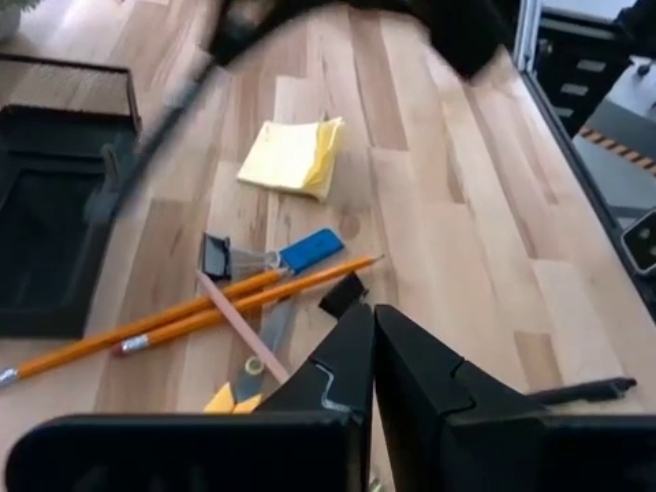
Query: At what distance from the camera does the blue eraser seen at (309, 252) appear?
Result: approx. 12.6 inches
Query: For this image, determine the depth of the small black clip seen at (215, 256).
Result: approx. 11.8 inches
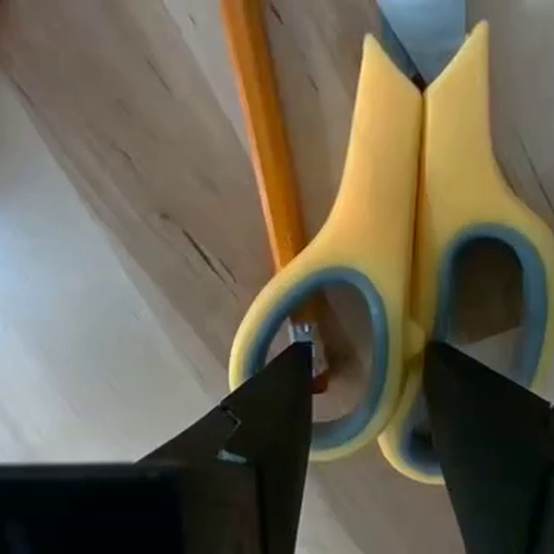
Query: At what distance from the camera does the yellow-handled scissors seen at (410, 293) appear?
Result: approx. 4.1 inches
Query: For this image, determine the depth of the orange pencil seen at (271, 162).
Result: approx. 4.2 inches
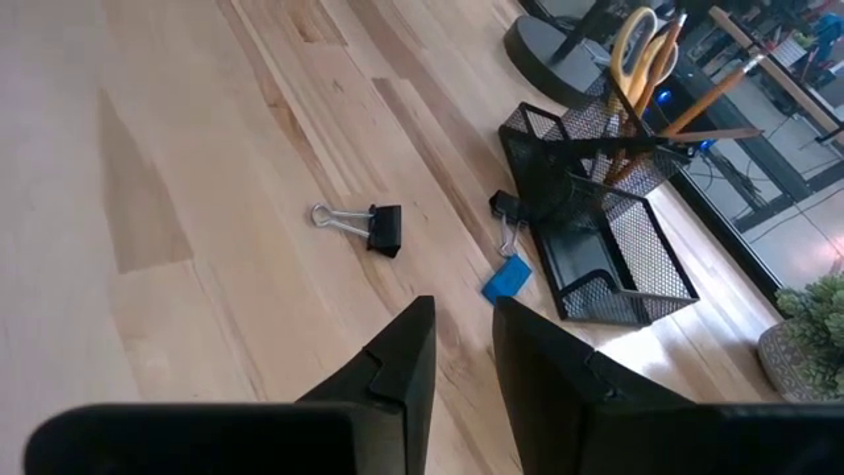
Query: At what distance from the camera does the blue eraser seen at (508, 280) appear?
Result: approx. 11.9 inches
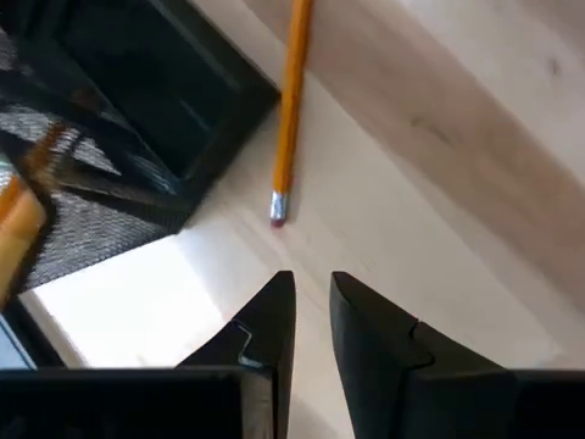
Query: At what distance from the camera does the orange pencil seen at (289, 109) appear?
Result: approx. 7.3 inches
